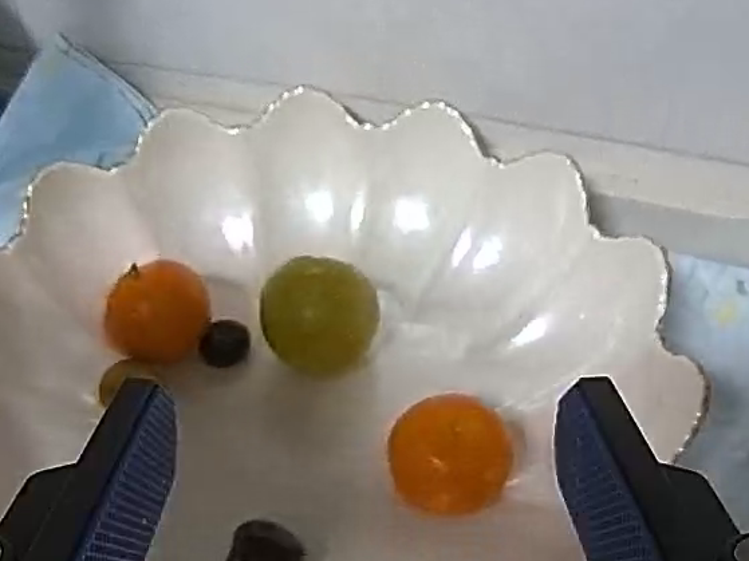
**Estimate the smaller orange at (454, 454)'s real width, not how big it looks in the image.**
4.4 centimeters

